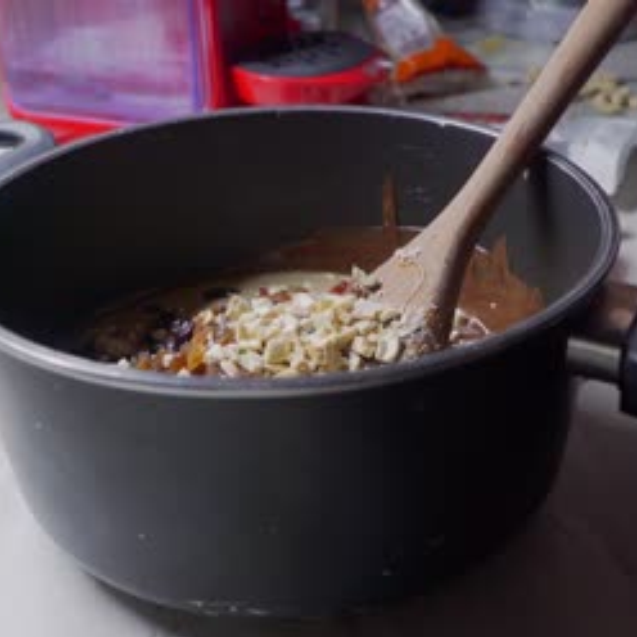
### Which object, the red plastic object at pixel (309, 70) or the black cooking pot at pixel (299, 440), has more distance to the camera?
The red plastic object

### Which object, point (132, 258) or the pot rim at pixel (263, 383), has more distance to the camera?
Point (132, 258)

### Find the distance between point (435, 373) and the camera. A rough figure will do.
20 in

